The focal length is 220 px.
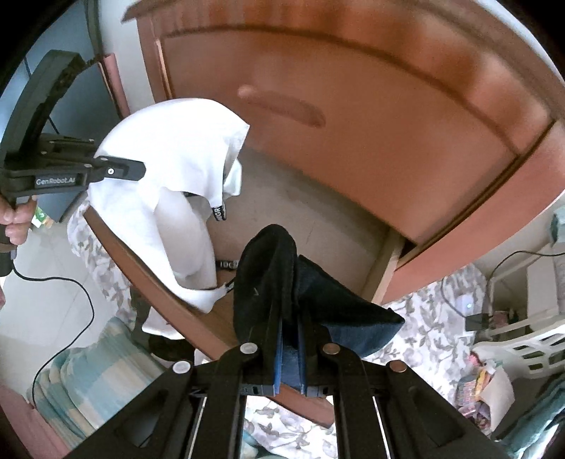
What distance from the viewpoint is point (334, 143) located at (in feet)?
0.561

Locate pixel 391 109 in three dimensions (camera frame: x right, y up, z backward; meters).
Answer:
(0.074, 0.098, -0.116)

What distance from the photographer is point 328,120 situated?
0.154 meters

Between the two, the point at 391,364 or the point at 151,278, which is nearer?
the point at 391,364

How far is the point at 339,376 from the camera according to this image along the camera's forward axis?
6.0 cm

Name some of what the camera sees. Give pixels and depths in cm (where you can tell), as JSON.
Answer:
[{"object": "white garment", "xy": [170, 177]}, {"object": "floral cloth", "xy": [424, 325], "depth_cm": 42.0}, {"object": "dark garment", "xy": [275, 282]}]

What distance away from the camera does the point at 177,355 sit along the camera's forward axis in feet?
1.009

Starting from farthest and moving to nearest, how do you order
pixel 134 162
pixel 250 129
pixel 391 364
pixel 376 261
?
pixel 376 261, pixel 250 129, pixel 134 162, pixel 391 364

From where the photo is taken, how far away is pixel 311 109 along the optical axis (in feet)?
0.506

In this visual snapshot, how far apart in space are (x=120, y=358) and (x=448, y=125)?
1.567ft

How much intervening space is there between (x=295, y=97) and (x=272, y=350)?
18.5 cm

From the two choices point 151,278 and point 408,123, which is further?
point 151,278

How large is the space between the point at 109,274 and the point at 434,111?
2.118 feet

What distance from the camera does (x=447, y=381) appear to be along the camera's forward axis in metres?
0.358

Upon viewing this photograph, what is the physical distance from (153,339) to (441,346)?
63.6 centimetres

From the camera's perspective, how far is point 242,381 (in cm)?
6.2

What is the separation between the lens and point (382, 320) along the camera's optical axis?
114 mm

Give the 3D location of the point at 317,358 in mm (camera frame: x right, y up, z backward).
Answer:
(12, -40, -72)
